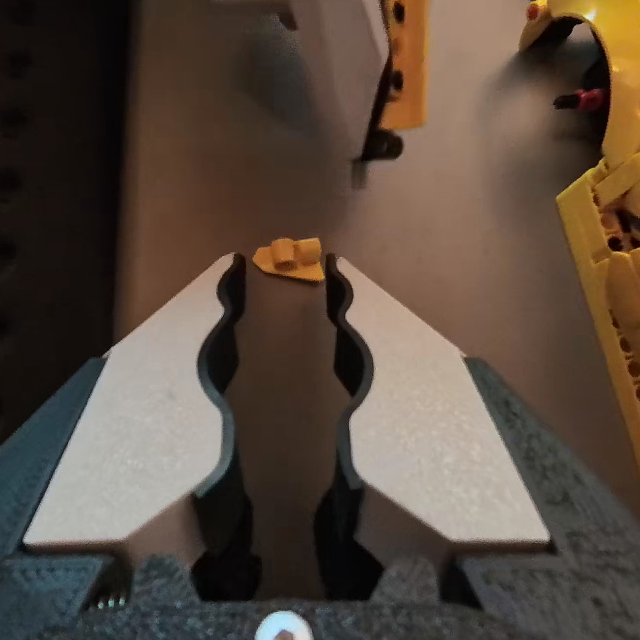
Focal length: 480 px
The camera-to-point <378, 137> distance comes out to thirteen centimetres.
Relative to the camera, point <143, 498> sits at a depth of seven centimetres.
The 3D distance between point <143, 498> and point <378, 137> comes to eleven centimetres.
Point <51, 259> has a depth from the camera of thirteen centimetres.
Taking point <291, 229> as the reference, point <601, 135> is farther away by three centimetres.
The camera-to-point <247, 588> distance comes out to thirteen centimetres.
